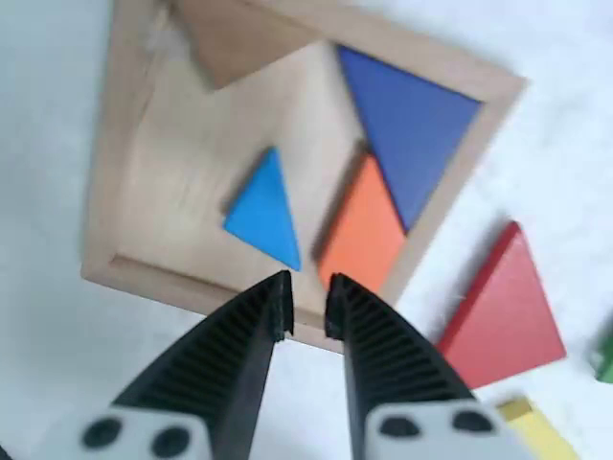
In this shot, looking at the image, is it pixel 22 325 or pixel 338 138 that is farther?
pixel 22 325

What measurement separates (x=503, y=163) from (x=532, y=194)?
17 mm

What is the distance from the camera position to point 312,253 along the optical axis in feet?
0.541

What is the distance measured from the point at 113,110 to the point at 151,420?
0.333 feet

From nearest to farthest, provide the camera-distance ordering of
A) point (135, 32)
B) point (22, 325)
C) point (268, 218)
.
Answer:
point (135, 32)
point (268, 218)
point (22, 325)

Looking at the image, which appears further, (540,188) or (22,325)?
(22,325)

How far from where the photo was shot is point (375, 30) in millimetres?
123

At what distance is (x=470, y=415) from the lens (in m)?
0.076

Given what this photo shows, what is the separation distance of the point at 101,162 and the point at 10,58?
42 mm

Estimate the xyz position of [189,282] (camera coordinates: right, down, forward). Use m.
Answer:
(-0.050, 0.020, 0.171)

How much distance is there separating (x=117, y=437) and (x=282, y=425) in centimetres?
15.3

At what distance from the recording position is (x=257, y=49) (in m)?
0.125

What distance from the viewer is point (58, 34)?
134 millimetres

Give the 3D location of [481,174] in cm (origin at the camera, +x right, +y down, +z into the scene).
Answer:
(5.8, -1.9, 15.1)

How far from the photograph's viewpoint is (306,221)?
0.521 feet

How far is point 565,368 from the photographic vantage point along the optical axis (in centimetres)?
18.9

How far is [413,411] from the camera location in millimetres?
76
